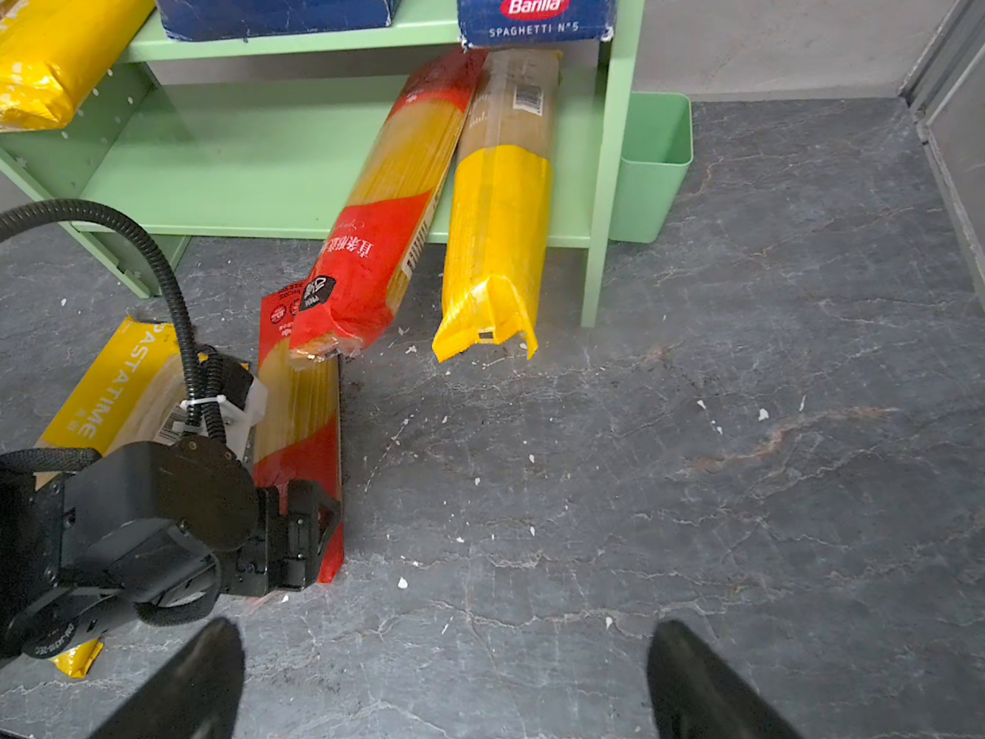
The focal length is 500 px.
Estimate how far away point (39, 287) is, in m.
0.620
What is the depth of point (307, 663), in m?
0.381
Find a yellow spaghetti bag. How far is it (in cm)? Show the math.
Location: (500, 222)
Edges: (453, 201), (550, 210)
Apparent span = √((550 − 453)² + (210 − 201)²) = 97 px
Physical span ≈ 7.0 cm
Distance = focal length × physical span ÷ apparent span = 500 × 7.0 ÷ 97 = 36.1 cm
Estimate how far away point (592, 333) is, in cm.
47.4
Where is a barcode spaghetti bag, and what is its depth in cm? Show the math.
Location: (356, 284)
Edges: (353, 189), (429, 224)
Apparent span = √((429 − 353)² + (224 − 189)²) = 84 px
Physical span ≈ 6.2 cm
Distance = focal length × physical span ÷ apparent span = 500 × 6.2 ÷ 84 = 36.9 cm
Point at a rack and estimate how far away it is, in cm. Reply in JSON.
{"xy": [238, 157], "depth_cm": 46.8}
